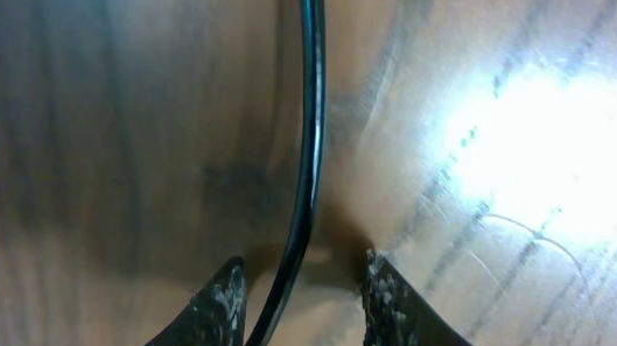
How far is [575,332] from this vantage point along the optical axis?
0.103 metres

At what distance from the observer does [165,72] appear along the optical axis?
3.15 inches

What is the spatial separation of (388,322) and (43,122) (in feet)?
0.291

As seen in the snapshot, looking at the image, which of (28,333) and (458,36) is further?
(28,333)

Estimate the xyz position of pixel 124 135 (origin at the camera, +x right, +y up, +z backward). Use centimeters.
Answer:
(-4.3, 0.9, -8.6)

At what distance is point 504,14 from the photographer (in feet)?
0.241

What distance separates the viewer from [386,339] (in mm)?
82

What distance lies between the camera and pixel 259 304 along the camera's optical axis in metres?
0.104

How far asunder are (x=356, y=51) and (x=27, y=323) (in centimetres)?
12.0

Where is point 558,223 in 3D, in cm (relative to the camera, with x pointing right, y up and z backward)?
(5.9, -1.2, -9.1)

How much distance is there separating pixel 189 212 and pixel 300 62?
0.150ft

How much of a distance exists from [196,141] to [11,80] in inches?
1.70

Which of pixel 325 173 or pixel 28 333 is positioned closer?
pixel 325 173

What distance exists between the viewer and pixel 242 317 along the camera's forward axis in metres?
0.094

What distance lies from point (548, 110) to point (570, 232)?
0.032m

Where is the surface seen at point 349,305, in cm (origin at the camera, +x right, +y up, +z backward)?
(1.1, -3.6, -10.3)

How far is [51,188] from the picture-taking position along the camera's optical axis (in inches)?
3.62

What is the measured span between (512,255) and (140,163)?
0.305 ft

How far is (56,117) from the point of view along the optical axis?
85 mm

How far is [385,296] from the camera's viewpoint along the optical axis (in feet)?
0.263

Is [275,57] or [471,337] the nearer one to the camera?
[275,57]
